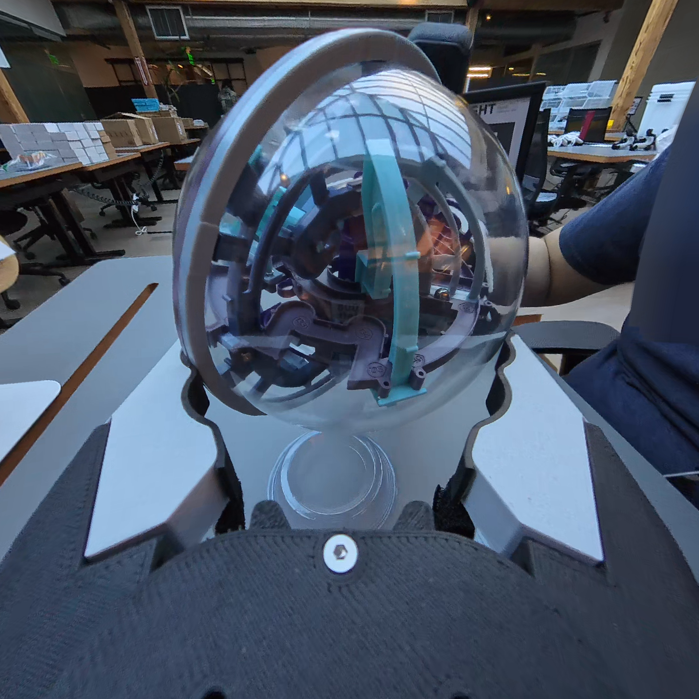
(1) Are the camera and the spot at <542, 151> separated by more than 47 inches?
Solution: yes
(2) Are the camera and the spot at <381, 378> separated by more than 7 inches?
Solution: no
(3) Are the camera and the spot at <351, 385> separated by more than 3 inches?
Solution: yes
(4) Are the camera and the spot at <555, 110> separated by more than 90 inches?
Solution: yes
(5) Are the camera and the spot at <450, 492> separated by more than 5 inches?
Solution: no
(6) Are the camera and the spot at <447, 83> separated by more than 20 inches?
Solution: no
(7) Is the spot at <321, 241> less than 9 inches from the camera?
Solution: yes
